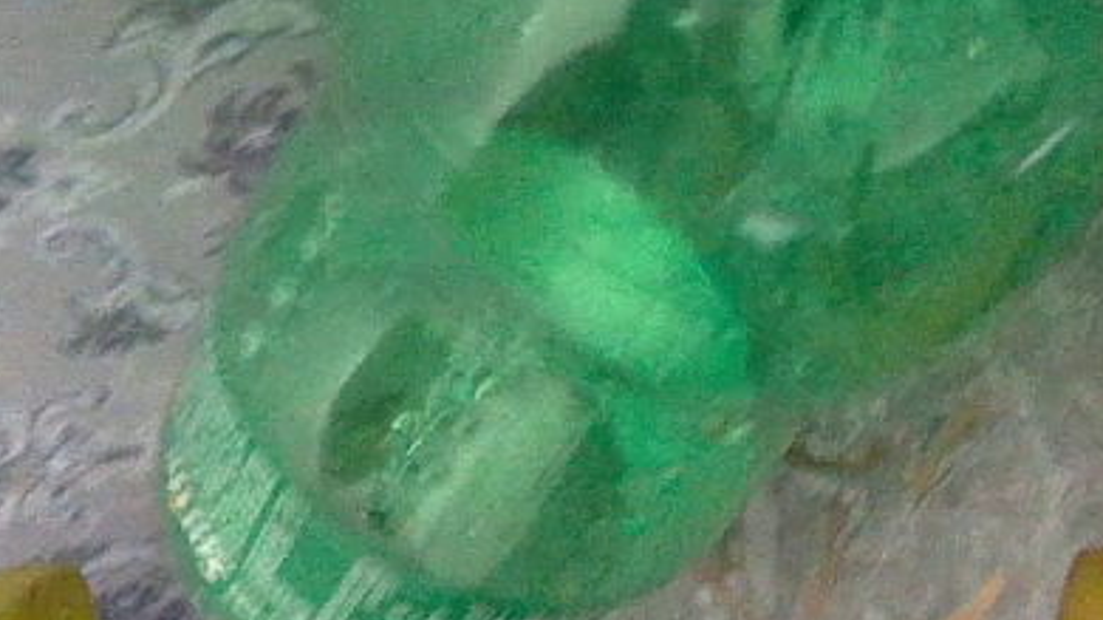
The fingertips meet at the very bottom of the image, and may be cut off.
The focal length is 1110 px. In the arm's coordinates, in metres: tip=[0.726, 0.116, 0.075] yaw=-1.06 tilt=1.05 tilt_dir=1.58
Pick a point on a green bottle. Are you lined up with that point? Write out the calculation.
Green bottle: at (651, 168)
Spot straight below the gripper: (917, 521)
Offset right in the picture ≈ 0.021 m (as if seen from straight overhead; perspective puts the point's pixel left of the landing spot)
Offset up in the picture ≈ 0.038 m
Picture right, in the arm's axes = (cos(yaw), sin(yaw)) = (cos(-1.06), sin(-1.06)) = (0.489, -0.872)
Picture up, in the arm's axes = (-sin(yaw), cos(yaw)) = (0.872, 0.489)
Move = offset right × picture right + offset up × picture up = 0.021 × (0.489, -0.872) + 0.038 × (0.872, 0.489) = (0.043, 0.000) m
Target = tip + move = (0.726, 0.116) + (0.043, 0.000) = (0.769, 0.116) m
Length of the move = √(0.043² + 0.000²) = 0.043 m
Lined up (within 0.02 m)? 0.043 ≥ 0.02, so no
